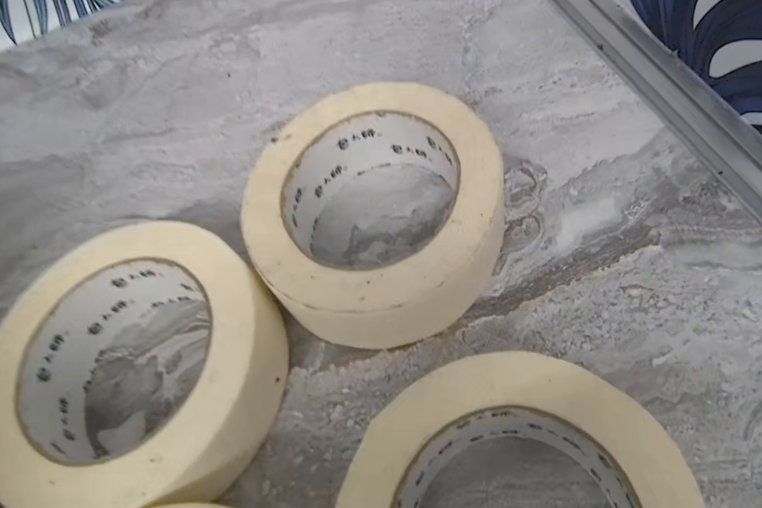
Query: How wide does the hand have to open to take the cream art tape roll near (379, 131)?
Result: 4.5 in
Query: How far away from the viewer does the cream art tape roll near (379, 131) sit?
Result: 10.5 in
